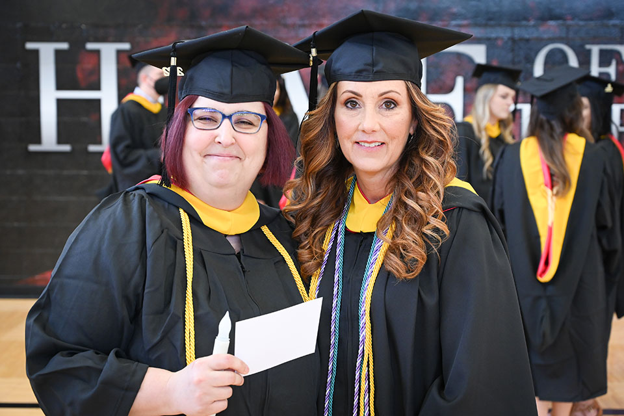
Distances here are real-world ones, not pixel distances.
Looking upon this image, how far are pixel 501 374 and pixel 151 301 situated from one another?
3.14 ft

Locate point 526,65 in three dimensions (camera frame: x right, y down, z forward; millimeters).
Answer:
(2162, -1429, 6059)

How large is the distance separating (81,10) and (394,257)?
5.36 meters

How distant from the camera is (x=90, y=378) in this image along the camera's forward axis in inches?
57.1

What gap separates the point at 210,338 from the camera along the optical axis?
1568mm

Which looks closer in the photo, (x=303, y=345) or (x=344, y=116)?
(x=303, y=345)

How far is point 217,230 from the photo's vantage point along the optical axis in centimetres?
172

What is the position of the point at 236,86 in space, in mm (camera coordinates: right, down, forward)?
(-214, -342, 1701)

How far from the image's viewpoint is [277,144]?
6.13ft

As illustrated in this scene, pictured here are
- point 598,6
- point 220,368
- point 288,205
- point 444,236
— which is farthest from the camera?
point 598,6

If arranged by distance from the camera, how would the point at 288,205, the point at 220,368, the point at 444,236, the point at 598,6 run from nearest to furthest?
the point at 220,368
the point at 444,236
the point at 288,205
the point at 598,6

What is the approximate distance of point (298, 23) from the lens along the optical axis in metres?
6.05

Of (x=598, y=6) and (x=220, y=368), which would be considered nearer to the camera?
(x=220, y=368)

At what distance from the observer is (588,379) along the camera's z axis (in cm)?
357

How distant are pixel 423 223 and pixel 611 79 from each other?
5097 millimetres

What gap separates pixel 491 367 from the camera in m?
1.63

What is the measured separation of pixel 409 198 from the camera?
1.82m

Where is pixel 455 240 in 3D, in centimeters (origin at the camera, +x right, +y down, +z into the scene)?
(41, 9, 172)

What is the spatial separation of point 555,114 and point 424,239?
7.44ft

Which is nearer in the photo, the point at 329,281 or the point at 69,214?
the point at 329,281

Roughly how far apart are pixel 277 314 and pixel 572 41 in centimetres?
561

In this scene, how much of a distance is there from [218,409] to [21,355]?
3616 millimetres

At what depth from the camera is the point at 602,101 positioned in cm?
462
